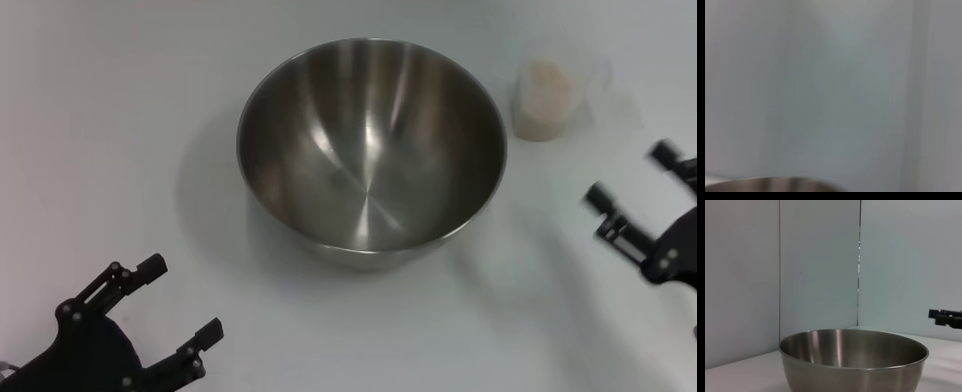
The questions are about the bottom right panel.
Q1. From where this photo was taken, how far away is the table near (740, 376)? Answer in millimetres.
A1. It's roughly 464 millimetres from the lens.

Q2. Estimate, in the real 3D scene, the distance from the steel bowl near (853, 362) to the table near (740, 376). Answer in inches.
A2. Best guess: 8.4 inches.

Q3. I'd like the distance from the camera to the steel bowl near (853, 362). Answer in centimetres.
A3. It's roughly 43.3 centimetres from the lens.

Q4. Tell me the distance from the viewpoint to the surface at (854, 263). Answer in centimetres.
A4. Roughly 91.6 centimetres.

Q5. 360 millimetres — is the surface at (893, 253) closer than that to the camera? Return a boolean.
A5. False

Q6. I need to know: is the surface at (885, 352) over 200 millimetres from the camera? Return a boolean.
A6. True

